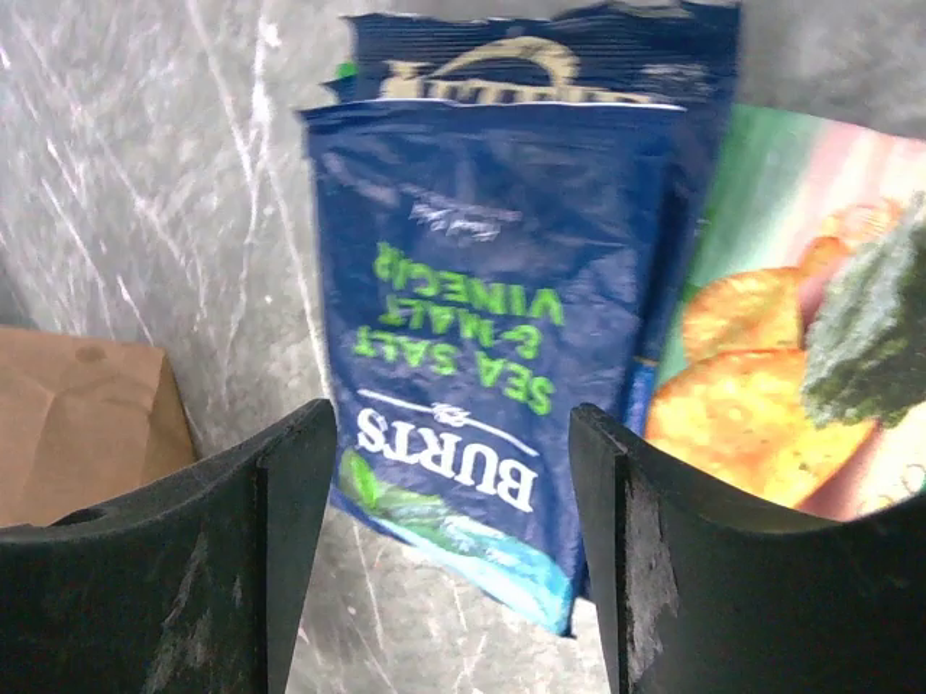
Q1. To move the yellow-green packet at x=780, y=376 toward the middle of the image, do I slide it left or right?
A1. left

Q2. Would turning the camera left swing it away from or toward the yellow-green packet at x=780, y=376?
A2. away from

